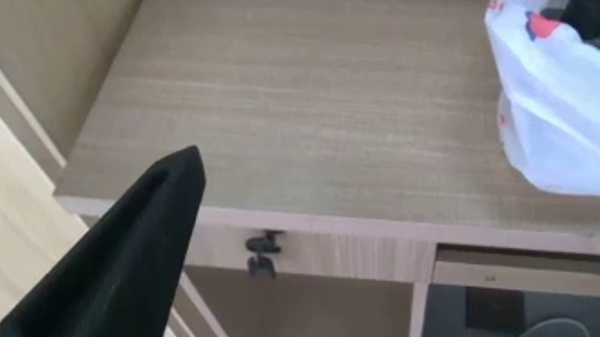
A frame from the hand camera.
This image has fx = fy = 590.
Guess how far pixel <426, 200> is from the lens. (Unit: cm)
48.0 centimeters
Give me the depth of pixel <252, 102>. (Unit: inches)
22.0 inches
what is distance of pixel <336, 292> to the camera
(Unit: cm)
108.5 centimeters
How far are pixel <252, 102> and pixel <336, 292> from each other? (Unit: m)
0.609 meters
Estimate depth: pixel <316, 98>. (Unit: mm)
555 millimeters
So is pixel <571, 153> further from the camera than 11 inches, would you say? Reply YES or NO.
YES
